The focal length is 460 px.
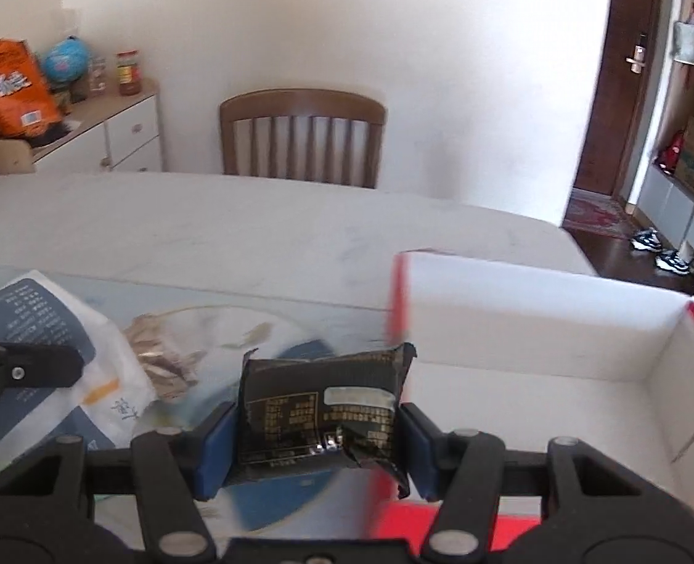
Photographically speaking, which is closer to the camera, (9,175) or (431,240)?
(431,240)

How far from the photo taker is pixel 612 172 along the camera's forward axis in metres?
2.737

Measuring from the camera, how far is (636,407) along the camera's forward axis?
360mm

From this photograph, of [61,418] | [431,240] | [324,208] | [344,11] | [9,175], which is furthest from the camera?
[344,11]

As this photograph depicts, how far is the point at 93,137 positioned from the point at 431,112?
890 mm

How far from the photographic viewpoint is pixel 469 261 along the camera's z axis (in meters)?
0.341

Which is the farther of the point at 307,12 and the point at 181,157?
the point at 181,157

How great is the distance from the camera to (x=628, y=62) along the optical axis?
229.3 cm

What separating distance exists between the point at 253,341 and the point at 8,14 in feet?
4.015

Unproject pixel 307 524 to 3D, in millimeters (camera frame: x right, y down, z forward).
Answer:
(-24, 157, 269)

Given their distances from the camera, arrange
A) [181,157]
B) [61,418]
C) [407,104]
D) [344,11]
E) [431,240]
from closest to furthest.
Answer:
[61,418] → [431,240] → [344,11] → [407,104] → [181,157]

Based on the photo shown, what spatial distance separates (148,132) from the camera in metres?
1.206

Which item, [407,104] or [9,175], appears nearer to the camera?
[9,175]

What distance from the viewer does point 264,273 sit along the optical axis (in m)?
0.496

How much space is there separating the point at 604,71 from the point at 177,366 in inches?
119.84

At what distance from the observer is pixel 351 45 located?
113.1cm

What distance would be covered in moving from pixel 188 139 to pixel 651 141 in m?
2.687

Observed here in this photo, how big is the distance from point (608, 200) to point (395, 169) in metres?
2.210

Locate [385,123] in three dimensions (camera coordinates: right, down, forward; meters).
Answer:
(0.106, -0.423, 1.181)

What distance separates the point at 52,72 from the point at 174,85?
38.3 cm

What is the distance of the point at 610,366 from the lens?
0.379 metres

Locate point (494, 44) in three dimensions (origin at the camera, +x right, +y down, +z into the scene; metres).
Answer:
(0.403, -0.643, 1.081)

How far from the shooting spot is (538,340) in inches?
14.69
